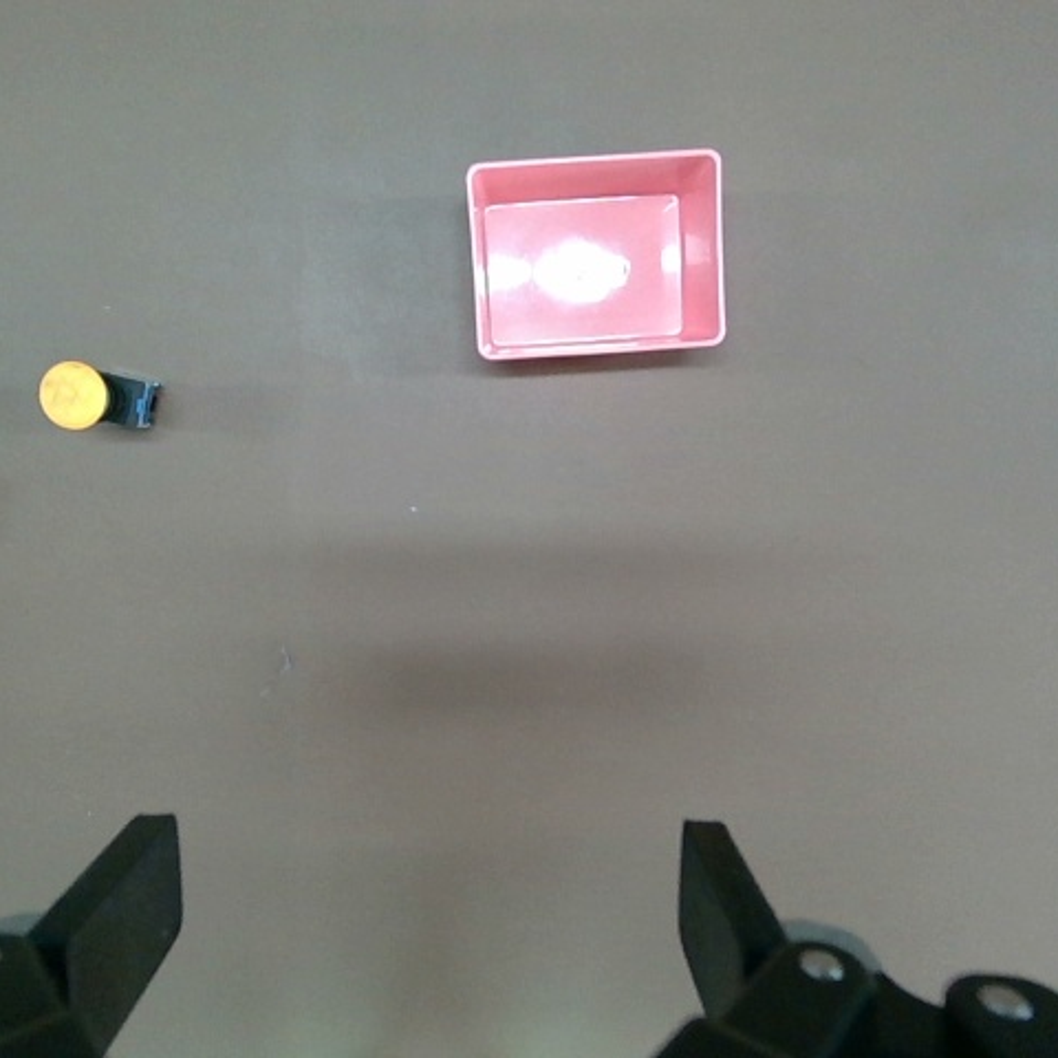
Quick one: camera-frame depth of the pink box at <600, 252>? Maybe 551 mm.
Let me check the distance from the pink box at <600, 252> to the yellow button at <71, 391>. It's about 333 mm.
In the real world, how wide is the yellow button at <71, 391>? 39 mm or so.
